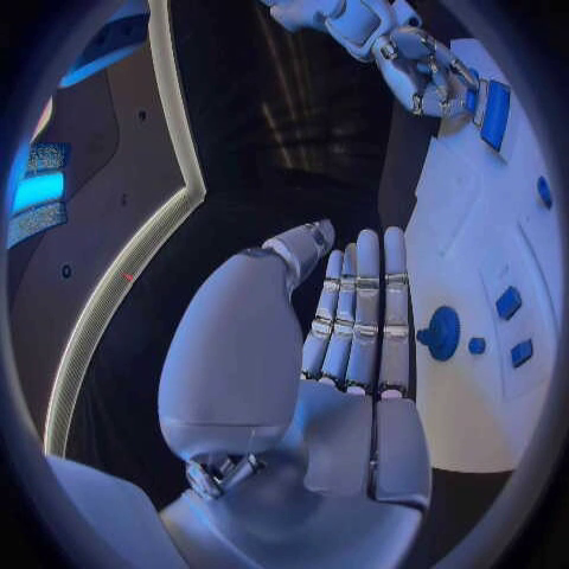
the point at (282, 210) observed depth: 41.6 inches
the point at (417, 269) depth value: 10.4 inches
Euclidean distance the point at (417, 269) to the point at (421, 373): 6.6 inches
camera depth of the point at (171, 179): 44.8 inches
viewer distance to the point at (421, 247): 10.2 inches
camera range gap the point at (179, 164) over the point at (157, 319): 14.2 inches
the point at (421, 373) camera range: 7.5 inches
